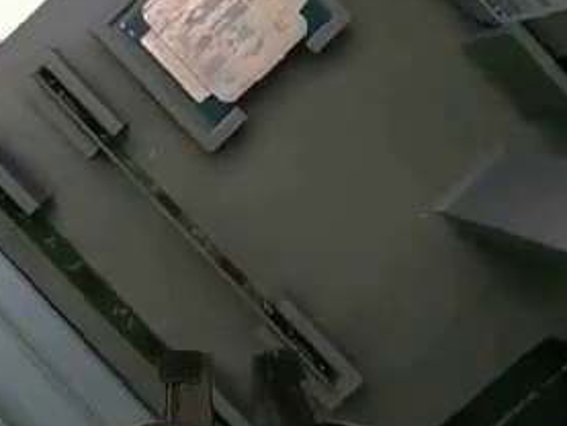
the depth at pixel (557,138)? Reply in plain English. Close to 28.7 cm.
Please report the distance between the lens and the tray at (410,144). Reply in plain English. The depth is 27.9 cm.
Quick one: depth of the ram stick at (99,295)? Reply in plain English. Around 27.0 cm.
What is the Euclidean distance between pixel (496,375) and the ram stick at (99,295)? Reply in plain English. roughly 13.7 cm
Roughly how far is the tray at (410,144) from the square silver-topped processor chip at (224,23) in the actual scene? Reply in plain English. Straight line: 7.6 cm.
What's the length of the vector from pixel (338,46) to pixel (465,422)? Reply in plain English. About 12.5 cm, straight-line.
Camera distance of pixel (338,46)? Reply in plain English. I'd estimate 27.1 cm.
